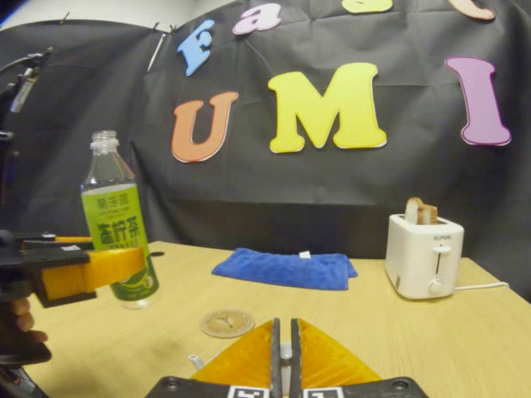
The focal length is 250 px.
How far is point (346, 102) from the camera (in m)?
0.649
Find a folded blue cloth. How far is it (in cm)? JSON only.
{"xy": [284, 271], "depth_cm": 61.1}
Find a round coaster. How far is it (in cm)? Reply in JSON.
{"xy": [227, 322], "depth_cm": 36.9}
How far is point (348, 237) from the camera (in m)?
0.700
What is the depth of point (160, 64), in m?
1.002
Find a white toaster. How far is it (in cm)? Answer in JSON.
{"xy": [423, 257], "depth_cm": 39.9}
